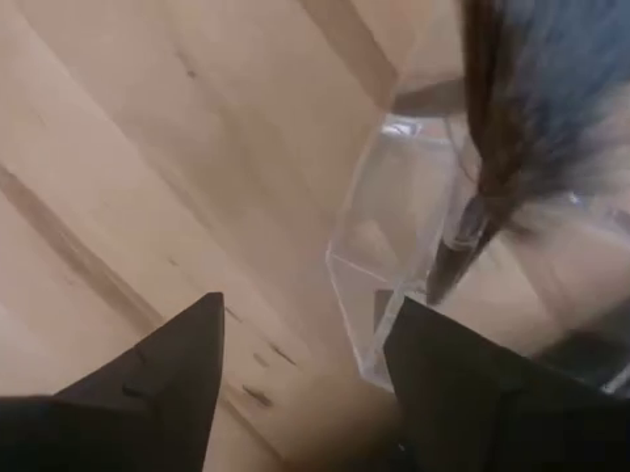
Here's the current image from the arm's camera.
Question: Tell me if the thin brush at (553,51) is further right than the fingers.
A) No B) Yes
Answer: B)

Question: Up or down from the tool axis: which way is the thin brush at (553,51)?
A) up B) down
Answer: A)

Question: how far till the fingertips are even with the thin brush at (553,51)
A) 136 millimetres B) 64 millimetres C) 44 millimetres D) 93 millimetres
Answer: B)

